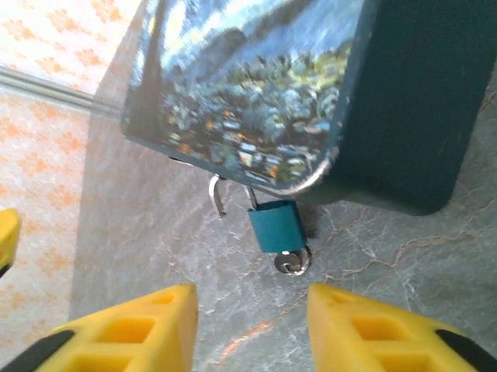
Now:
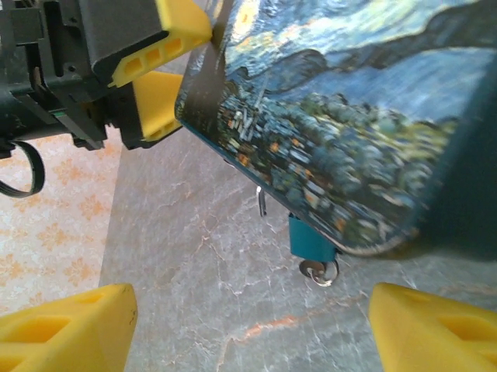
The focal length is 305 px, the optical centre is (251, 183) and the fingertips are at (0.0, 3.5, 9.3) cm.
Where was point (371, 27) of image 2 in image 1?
out of view
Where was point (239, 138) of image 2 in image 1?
[179, 129]
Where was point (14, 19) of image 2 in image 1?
out of view
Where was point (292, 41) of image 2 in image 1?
[214, 28]
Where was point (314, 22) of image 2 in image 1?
[229, 5]
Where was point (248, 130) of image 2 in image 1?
[186, 119]
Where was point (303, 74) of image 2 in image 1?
[226, 52]
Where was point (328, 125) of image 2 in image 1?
[252, 87]
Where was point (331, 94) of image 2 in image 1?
[251, 59]
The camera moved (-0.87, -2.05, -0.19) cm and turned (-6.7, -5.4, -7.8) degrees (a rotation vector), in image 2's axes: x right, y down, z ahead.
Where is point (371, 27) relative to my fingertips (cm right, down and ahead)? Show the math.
In image 1: out of view, so can't triangulate
Depth by eye ≈ 7.8 cm
Right of the camera = (x - centre x) × depth / focal length = (371 - 251) × 7.8 / 305 = 3.1 cm
Down from the camera = (y - centre y) × depth / focal length = (27 - 183) × 7.8 / 305 = -4.0 cm
Offset = (right, down, depth) - fingertips = (3.1, -4.0, 7.8) - (0.0, 3.5, 9.3) = (3.1, -7.5, -1.5) cm
Would the fingertips close on that exact spot? no
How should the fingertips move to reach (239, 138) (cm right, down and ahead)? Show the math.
In image 1: (179, 129)
Lens distortion: small
Corrected for the turn = (179, 129) rotated by (6.7, 5.4, 7.8) degrees = (218, 85)
Disparity in y = 85 - 138 = -53 px
Pixels from centre = 85 - 183 = -98 px
Depth = (focal length × move down - pixels from centre × move ahead) / disparity = (305 × (-2.05) - (-98) × (-0.19)) / (-53) = (-625.25 - 18.62) / (-53) = -643.87 / (-53) = 12.1 cm
Right of the camera = (x - centre x) × depth / focal length = (239 - 251) × 12.1 / 305 = -0.5 cm
Down from the camera = (y - centre y) × depth / focal length = (138 - 183) × 12.1 / 305 = -1.8 cm
Offset = (right, down, depth) - fingertips = (-0.5, -1.8, 12.1) - (0.0, 3.5, 9.3) = (-0.5, -5.3, 2.8) cm
Would the fingertips close on that exact spot? no
